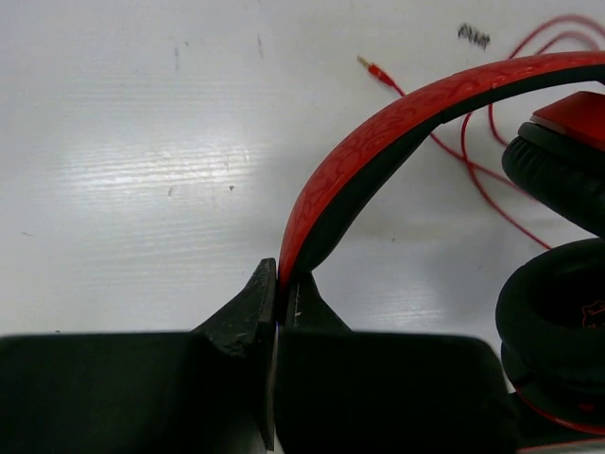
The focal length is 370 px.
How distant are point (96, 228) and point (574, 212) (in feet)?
1.004

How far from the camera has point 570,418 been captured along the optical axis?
0.506 feet

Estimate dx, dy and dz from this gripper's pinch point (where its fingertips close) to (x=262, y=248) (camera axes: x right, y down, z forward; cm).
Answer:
(-2.7, -0.2, 15.9)

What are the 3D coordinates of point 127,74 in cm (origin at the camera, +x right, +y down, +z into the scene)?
(-13.3, -11.8, 27.9)

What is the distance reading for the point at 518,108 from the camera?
1.026 ft

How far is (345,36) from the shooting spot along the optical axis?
0.291 metres

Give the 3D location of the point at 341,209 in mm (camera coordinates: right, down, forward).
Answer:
(13, -7, 120)

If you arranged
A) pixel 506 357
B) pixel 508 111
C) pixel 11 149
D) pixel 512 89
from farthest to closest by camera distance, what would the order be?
pixel 508 111
pixel 11 149
pixel 506 357
pixel 512 89

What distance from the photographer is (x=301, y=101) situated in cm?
29.5

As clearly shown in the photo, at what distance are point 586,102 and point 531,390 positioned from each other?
0.404 ft

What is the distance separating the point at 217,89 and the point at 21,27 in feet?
0.477

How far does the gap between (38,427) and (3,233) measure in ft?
1.097

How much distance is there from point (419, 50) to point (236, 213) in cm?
19.8

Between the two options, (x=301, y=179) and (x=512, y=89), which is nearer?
(x=512, y=89)

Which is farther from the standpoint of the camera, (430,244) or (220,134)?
(430,244)

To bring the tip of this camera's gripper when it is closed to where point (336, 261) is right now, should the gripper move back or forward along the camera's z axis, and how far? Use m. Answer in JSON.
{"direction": "forward", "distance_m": 0.167}

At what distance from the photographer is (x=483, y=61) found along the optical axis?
0.997ft

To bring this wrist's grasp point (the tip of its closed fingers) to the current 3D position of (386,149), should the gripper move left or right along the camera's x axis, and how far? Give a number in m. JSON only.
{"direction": "right", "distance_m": 0.031}

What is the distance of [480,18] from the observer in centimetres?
29.9

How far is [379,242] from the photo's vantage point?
0.318m

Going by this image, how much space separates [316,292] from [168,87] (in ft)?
0.789

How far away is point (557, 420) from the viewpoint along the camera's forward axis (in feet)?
0.520

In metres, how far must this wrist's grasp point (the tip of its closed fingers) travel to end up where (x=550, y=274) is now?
0.124

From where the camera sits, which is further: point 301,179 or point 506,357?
point 301,179

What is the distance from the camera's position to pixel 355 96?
0.978ft

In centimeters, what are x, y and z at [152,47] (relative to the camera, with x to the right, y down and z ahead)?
(-11.3, -13.8, 27.8)

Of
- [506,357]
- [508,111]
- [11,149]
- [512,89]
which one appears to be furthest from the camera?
[508,111]
